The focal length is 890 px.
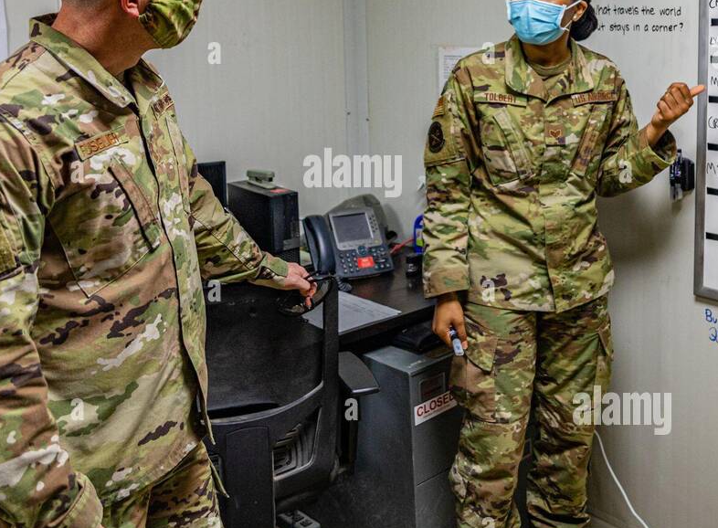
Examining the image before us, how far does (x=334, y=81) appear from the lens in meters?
3.18

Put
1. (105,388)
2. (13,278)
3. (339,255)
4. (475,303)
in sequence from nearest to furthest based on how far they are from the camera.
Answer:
1. (13,278)
2. (105,388)
3. (475,303)
4. (339,255)

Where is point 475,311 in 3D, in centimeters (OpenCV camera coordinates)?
(29, 12, 225)

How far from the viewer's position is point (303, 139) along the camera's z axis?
3.11 m

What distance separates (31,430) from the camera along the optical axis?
1.15 metres

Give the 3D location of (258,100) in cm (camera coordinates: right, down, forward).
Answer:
(-33, -55, 296)

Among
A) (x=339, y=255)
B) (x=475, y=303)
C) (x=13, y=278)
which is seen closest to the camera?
(x=13, y=278)

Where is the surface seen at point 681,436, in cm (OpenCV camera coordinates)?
(86, 46, 243)

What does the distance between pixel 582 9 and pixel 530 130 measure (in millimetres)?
314

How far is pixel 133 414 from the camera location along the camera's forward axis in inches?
54.1

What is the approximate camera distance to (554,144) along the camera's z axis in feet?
7.05

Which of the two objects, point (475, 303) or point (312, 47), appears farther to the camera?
point (312, 47)

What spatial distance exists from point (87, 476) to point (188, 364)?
24cm

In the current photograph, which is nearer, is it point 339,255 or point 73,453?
point 73,453

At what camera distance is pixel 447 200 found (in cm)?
225

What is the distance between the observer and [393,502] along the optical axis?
2471 millimetres

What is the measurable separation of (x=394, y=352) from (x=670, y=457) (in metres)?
0.80

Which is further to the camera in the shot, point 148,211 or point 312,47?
point 312,47

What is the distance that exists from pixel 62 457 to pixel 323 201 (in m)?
2.10

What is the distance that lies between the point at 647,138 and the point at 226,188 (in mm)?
1260

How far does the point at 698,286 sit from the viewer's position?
2.30 metres

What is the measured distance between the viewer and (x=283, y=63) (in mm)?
3008

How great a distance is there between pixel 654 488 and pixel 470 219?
947 millimetres
